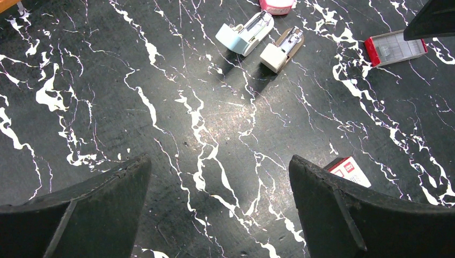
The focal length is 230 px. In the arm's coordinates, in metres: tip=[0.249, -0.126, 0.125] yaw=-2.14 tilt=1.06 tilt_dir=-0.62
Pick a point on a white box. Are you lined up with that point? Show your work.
White box: pixel (349, 169)
Going straight down, the gripper lands at: (212, 165)
Error right in the image: about 0.150 m
Error up in the image: about -0.005 m
Image right, in the arm's axes = (cos(yaw), sin(yaw)) = (cos(-2.14), sin(-2.14)) = (-0.539, -0.842)
Image up, in the arm's axes = (-sin(yaw), cos(yaw)) = (0.842, -0.539)
Move = error right * image right + error up * image up = 0.150 * (-0.539, -0.842) + (-0.005) * (0.842, -0.539) = (-0.085, -0.124) m
New position = tip + move = (0.249, -0.126) + (-0.085, -0.124) = (0.164, -0.250) m
Length of the move = sqrt((-0.085)^2 + (-0.124)^2) = 0.150 m
Lined up (within 0.02 m)? 0.150 >= 0.02, so no
